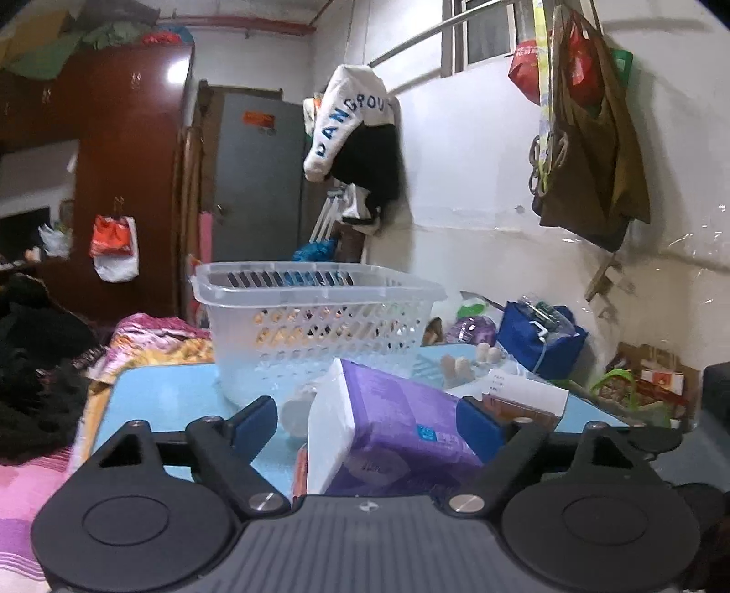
Of the blue table @ (164, 402) and the blue bag @ (543, 338), the camera is closer to the blue table.
With the purple tissue pack @ (402, 434) set to zero depth, pixel (276, 121) sits at 212.4 cm.
The camera sees pixel (451, 425) at a depth of 19.8 cm.
Of pixel (272, 577) and pixel (235, 196), nearest the camera position is pixel (272, 577).
